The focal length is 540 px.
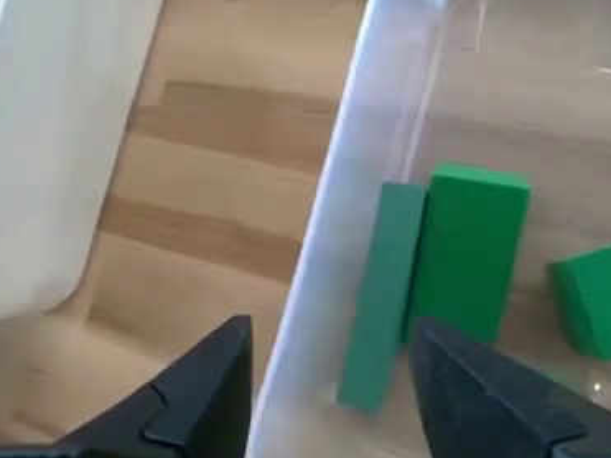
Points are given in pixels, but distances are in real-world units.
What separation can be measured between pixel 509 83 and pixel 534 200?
0.04m

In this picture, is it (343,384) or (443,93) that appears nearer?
(343,384)

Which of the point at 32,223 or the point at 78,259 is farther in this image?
the point at 78,259

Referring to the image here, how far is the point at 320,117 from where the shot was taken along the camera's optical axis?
0.22 m

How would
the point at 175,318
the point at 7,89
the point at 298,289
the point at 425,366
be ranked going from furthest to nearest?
the point at 175,318 > the point at 7,89 > the point at 298,289 > the point at 425,366

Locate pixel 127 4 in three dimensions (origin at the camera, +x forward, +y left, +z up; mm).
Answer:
(212, 71, 89)

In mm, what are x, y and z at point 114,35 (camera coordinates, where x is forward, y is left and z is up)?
(208, 75, 76)

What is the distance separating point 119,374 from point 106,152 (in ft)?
0.31

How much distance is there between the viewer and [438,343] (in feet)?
0.30

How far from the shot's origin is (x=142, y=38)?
0.749ft

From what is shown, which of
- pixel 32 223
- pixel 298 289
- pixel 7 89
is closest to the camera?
pixel 298 289

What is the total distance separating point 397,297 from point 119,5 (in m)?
0.15

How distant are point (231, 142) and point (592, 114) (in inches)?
5.33

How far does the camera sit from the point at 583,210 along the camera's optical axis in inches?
7.41

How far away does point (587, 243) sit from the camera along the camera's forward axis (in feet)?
0.61

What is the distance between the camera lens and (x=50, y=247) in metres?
0.20

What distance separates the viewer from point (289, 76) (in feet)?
0.73

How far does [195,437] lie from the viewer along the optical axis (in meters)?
0.06

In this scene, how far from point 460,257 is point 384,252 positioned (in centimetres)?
2.4

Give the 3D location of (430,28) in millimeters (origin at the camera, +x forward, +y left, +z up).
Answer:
(209, -48, 77)

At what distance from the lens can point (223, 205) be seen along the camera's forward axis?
0.22 m

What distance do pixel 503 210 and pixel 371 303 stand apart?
0.05 meters
